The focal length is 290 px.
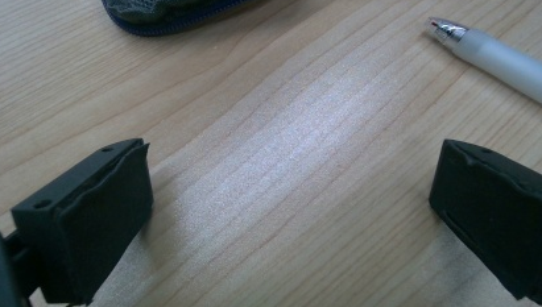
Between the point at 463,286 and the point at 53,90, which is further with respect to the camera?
the point at 53,90

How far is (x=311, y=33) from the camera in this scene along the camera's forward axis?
125 millimetres

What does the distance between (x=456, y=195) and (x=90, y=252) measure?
0.298 ft

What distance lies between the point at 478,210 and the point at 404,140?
40 millimetres

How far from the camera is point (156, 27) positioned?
0.388 ft

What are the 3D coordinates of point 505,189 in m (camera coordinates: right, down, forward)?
(0.053, 0.008, 0.064)

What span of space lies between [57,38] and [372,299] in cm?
15.9

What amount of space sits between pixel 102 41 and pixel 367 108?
4.52 inches

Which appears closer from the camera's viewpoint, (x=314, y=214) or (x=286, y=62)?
(x=314, y=214)

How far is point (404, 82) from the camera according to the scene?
0.116 m

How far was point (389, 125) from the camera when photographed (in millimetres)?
108

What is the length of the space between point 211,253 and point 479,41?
129 millimetres

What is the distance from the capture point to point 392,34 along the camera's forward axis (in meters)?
0.126

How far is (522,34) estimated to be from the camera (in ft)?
0.415

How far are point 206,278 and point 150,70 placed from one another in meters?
0.084

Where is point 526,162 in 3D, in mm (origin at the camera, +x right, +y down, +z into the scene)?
(93, 3, 103)

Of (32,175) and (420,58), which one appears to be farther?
(420,58)

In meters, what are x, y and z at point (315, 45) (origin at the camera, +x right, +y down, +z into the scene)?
(0.019, -0.046, 0.123)

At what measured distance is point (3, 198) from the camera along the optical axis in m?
0.096

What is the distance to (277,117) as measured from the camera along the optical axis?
0.109 meters

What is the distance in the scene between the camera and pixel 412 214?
0.095 metres
